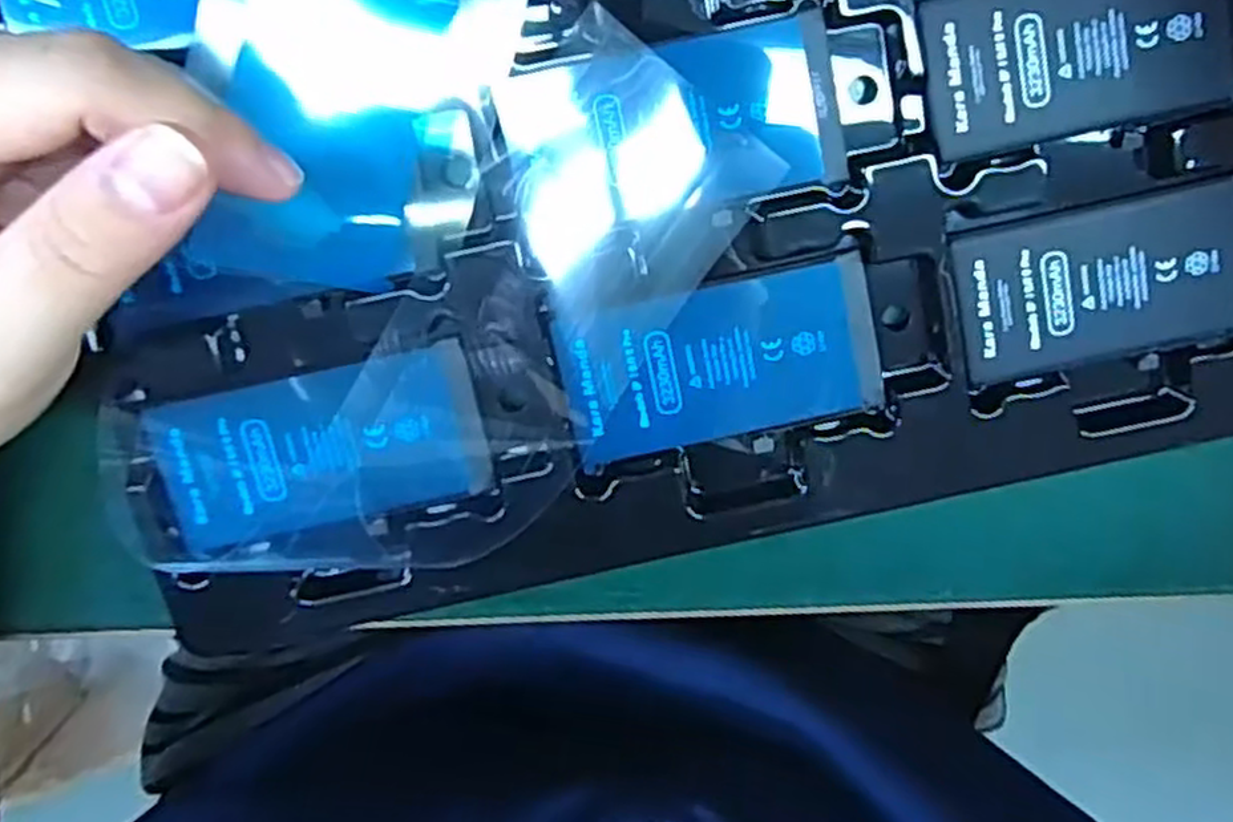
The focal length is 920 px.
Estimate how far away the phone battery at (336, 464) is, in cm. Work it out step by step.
Edges: (162, 490), (480, 413)
Actual span: about 8.8 cm
Span in pixels = sqrt((480 - 162)^2 + (490 - 413)^2) = 327 px
Distance from the camera = focal length * actual span / span in pixels = 920 * 8.8 / 327 = 24.8 cm
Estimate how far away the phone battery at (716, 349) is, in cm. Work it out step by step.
Edges: (567, 401), (875, 330)
Actual span: about 8.6 cm
Span in pixels = sqrt((875 - 567)^2 + (401 - 330)^2) = 316 px
Distance from the camera = focal length * actual span / span in pixels = 920 * 8.6 / 316 = 25.0 cm
